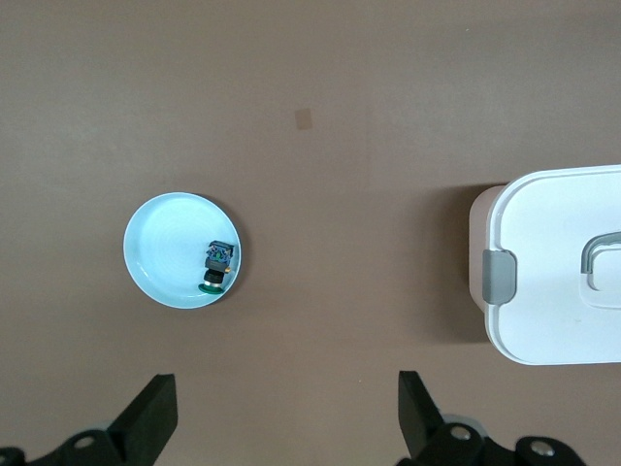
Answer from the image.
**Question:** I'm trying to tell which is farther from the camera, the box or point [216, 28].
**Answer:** point [216, 28]

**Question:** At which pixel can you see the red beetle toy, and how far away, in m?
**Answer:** no red beetle toy in view

